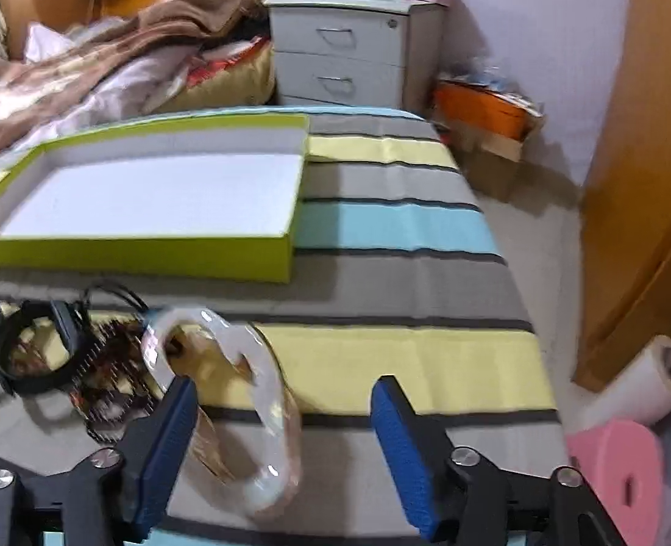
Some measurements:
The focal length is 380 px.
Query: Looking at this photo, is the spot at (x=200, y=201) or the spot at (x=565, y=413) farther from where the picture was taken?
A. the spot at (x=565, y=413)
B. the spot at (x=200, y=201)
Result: A
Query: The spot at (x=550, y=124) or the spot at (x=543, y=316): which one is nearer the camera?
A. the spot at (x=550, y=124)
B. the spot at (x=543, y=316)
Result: B
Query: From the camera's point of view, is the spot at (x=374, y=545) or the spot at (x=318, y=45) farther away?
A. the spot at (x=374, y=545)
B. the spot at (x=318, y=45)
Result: B
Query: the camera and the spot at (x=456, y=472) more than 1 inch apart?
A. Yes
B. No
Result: A
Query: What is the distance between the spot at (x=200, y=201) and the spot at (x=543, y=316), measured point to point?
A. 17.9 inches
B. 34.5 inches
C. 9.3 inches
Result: B
